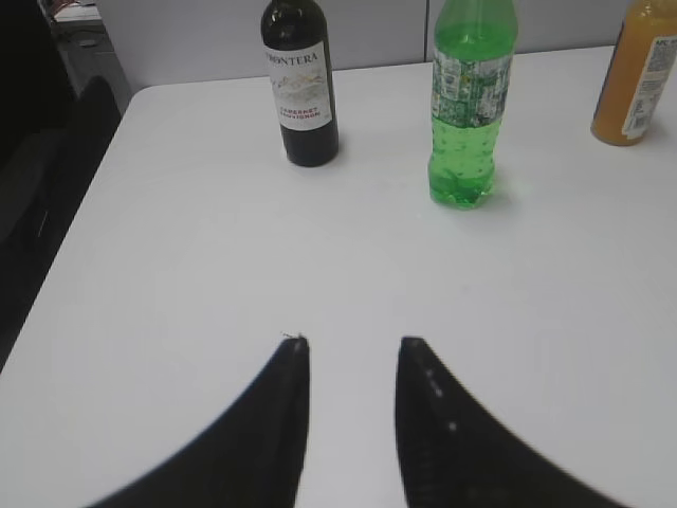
> What's the camera depth reading for the surface at (212, 296), in cm? Just the number.
44.3
> Compare the depth of the surface at (143, 474) and the surface at (514, 256); which is closer to the camera?
surface at (143, 474)
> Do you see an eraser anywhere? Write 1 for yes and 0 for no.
0
> Locate an orange juice bottle with one point. If something is missing from the image, reply unknown.
(637, 74)
> How far would I have to move to get from the sprite located at (468, 106) to the surface at (101, 421) in a straight line, in cm? Just the number. If something is missing from the image, reply unknown.
35.7
